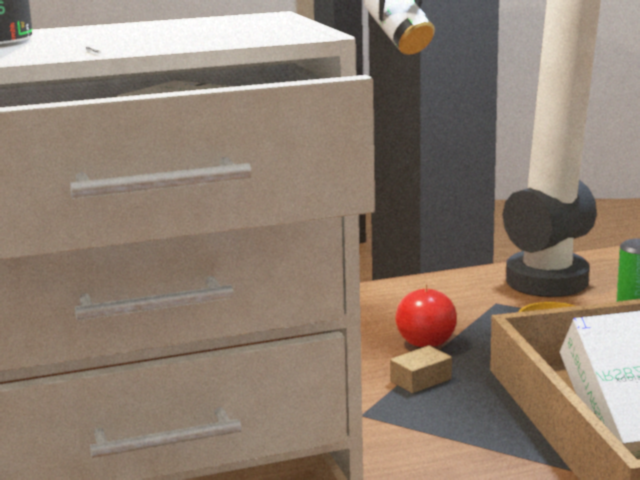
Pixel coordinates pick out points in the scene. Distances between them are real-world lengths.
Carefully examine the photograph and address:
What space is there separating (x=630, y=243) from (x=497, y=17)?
119.0cm

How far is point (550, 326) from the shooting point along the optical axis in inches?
54.93

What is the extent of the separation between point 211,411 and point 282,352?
0.253ft

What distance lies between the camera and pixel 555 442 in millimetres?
1215

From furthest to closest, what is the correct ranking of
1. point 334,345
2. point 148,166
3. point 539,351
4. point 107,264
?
1. point 539,351
2. point 334,345
3. point 107,264
4. point 148,166

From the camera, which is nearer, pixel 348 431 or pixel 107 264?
pixel 107 264

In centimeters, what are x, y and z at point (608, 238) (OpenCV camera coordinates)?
(103.3, -0.5, 399.1)

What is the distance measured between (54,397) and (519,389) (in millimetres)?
619

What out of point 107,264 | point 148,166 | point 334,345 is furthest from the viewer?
point 334,345

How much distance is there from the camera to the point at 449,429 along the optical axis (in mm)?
1269

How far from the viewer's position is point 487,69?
2.56 meters

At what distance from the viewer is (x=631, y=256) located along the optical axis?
4.691 ft

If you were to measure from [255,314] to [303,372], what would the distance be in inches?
2.81

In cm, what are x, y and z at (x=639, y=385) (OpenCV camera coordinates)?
(33.3, 15.2, 116.3)

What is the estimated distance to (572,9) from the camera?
1.51 m

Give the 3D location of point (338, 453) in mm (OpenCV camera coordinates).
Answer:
(17, 199, 1038)

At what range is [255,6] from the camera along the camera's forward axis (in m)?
4.29

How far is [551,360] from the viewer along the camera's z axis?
141.1 cm

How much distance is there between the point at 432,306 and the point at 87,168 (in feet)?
2.50

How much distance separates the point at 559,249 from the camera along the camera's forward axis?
1639mm

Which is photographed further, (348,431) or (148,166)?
(348,431)

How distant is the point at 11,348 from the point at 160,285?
12.4 cm

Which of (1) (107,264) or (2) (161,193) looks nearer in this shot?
(2) (161,193)
